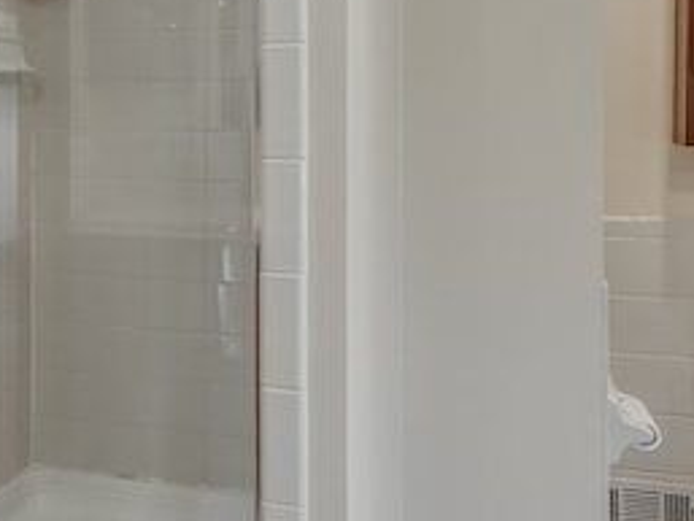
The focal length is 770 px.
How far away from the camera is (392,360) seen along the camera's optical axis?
4.65 feet

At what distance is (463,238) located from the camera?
1451 mm

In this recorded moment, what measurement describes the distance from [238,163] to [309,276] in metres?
0.31

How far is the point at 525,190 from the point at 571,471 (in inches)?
20.5

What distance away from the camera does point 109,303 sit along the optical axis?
5.86 feet

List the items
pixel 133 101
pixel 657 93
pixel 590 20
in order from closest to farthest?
1. pixel 590 20
2. pixel 133 101
3. pixel 657 93

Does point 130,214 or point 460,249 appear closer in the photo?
point 460,249

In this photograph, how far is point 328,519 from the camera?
3.62 feet

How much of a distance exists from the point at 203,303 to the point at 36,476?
654 millimetres

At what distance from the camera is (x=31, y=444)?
1.86m

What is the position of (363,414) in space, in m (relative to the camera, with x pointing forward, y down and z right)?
(1.18, 0.22, 0.02)

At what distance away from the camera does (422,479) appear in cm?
155

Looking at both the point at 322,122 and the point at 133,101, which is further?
the point at 133,101

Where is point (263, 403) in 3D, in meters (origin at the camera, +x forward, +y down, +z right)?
(1.10, 0.19, -0.12)

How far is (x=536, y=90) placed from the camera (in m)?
1.38

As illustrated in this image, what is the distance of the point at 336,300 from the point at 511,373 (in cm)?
55

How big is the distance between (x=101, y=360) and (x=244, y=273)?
0.70 m

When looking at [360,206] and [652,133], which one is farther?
[652,133]

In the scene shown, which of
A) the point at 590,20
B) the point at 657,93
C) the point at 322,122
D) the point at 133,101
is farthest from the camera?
the point at 657,93

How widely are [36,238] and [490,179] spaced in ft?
3.50

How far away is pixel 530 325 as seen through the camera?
1.46 meters

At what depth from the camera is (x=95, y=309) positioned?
5.92 ft

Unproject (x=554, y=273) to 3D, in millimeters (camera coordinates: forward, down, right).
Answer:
(1432, 15, 371)
